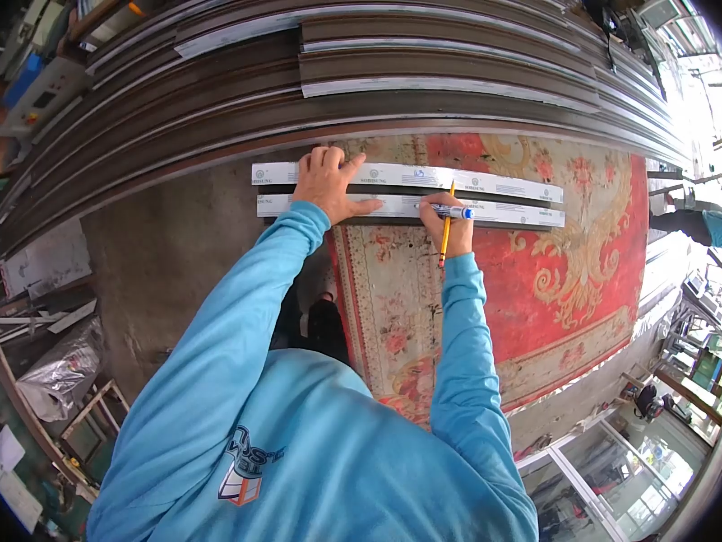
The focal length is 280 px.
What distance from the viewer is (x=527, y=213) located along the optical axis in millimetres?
508

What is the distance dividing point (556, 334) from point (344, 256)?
0.674 meters

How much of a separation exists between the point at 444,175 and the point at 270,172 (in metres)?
0.316

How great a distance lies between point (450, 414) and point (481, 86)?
55.3 centimetres

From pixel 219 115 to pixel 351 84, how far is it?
236 mm

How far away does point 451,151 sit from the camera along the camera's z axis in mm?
529

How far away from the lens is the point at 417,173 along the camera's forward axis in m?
0.473

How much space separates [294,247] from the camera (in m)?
0.378

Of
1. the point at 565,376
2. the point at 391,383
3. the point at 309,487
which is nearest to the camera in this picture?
the point at 309,487

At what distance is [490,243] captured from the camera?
1.901 ft

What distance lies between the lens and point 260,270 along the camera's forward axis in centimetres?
32.5

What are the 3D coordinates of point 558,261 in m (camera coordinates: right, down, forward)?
(0.538, -0.019, 0.614)

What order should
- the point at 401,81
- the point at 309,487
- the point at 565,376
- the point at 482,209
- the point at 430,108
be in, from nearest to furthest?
1. the point at 309,487
2. the point at 401,81
3. the point at 430,108
4. the point at 482,209
5. the point at 565,376

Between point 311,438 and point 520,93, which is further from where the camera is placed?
point 520,93

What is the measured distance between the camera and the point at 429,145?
520 mm

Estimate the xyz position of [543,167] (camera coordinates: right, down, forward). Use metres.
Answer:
(0.464, -0.254, 0.551)

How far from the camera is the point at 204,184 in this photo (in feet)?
3.600

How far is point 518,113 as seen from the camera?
0.442 metres

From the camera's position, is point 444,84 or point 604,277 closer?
point 444,84

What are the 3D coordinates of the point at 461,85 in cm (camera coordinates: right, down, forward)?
(18.0, -32.2, 38.2)

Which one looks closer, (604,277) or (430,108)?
(430,108)

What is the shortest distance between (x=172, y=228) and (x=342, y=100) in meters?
1.160

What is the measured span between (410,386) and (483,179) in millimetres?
507
